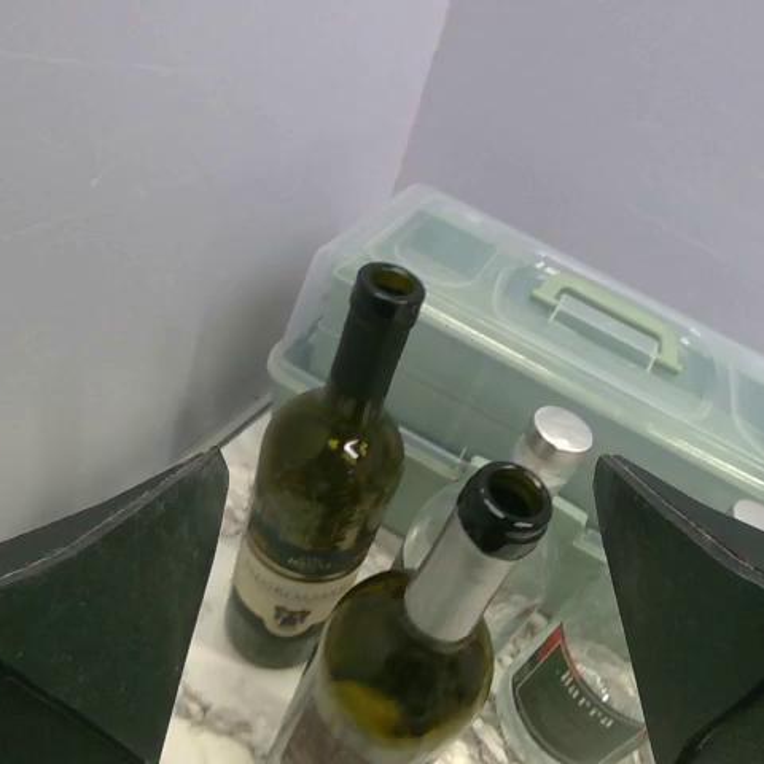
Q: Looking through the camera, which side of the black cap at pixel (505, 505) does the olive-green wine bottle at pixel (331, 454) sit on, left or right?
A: left
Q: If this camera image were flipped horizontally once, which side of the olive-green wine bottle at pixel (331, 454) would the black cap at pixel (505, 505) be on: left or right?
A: left
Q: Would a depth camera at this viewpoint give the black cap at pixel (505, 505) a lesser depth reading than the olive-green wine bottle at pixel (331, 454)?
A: yes
